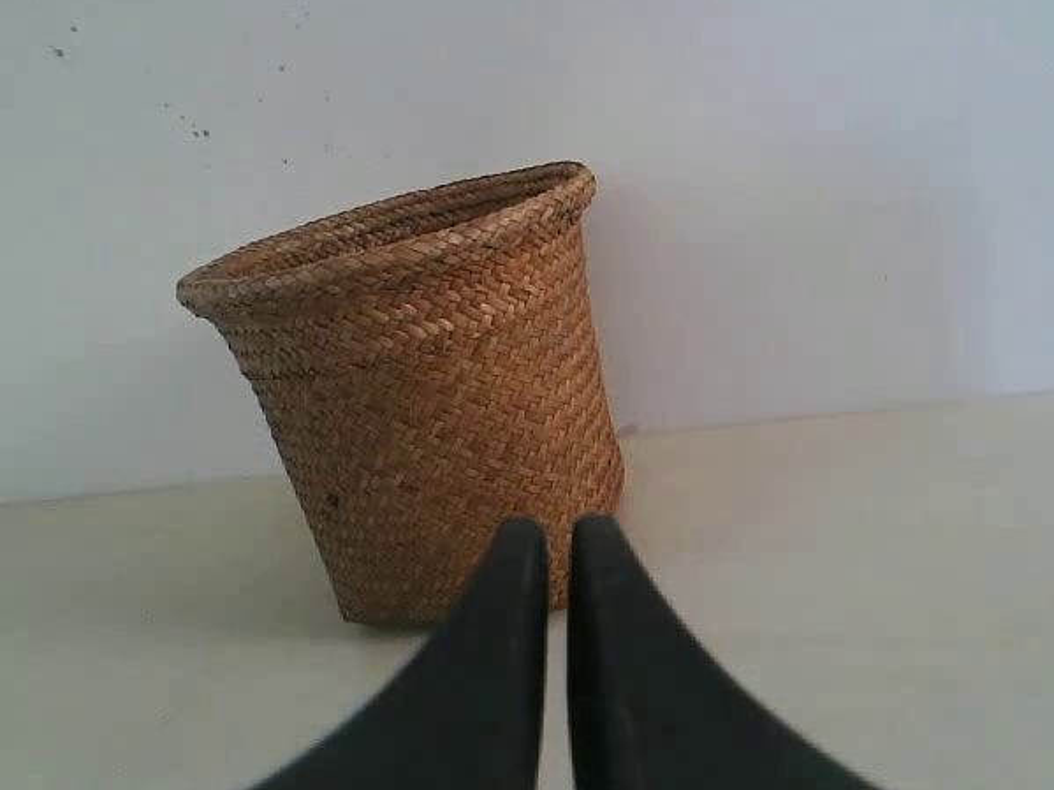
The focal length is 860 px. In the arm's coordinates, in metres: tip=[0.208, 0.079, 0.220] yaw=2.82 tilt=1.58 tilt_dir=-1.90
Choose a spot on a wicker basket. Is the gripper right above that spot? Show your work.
Wicker basket: pixel (409, 331)
Where the gripper would land: below the image
Gap right in the image ≈ -0.089 m
Gap up in the image ≈ 0.317 m
Image right, in the arm's axes = (cos(yaw), sin(yaw)) = (cos(2.82), sin(2.82)) = (-0.949, 0.316)
Image up, in the arm's axes = (-sin(yaw), cos(yaw)) = (-0.316, -0.949)
Move = gap right × image right + gap up × image up = -0.089 × (-0.949, 0.316) + 0.317 × (-0.316, -0.949) = (-0.016, -0.329) m
New position = tip + move = (0.208, 0.079) + (-0.016, -0.329) = (0.192, -0.250) m
Length of the move = √((-0.016)² + (-0.329)²) = 0.329 m
Lined up (within 0.02 m)? 0.329 ≥ 0.02, so no
